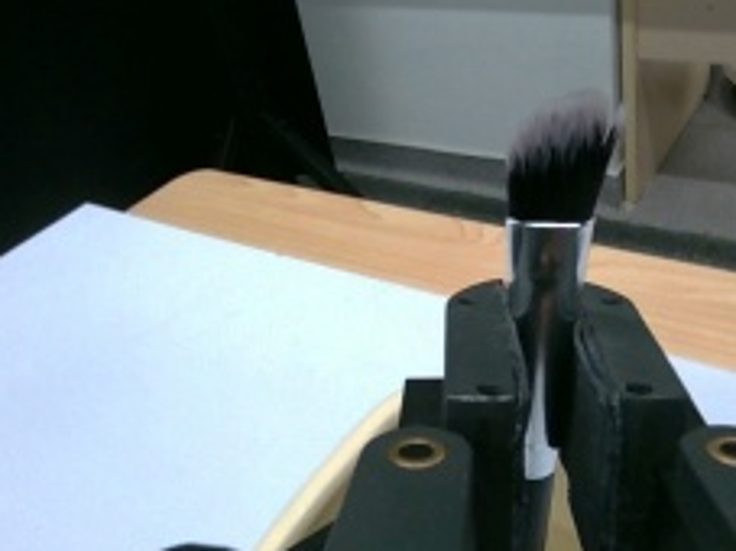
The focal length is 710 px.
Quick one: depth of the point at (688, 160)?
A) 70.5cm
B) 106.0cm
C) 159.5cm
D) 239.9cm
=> C
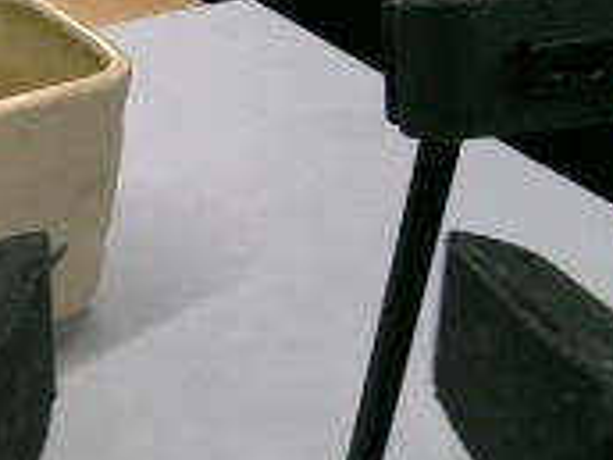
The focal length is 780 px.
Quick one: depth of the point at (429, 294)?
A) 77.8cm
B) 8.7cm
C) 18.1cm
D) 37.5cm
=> D
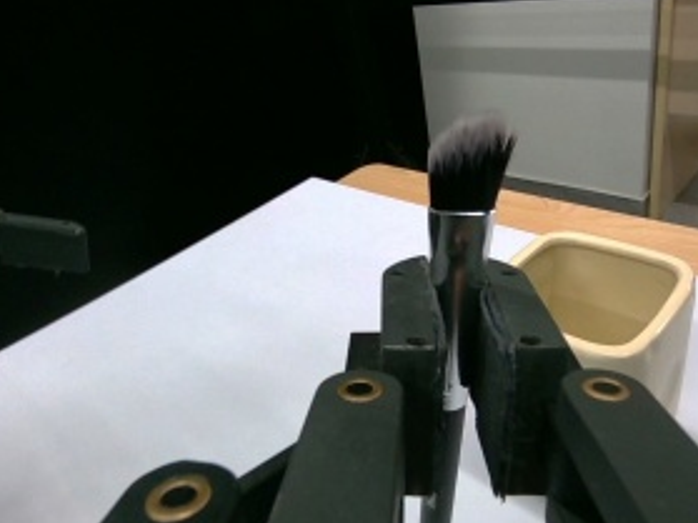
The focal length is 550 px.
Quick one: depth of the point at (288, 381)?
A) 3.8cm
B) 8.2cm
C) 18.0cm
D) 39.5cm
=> D
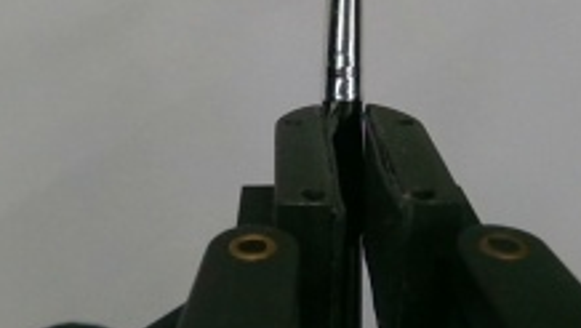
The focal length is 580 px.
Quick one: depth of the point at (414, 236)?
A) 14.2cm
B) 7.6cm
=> B
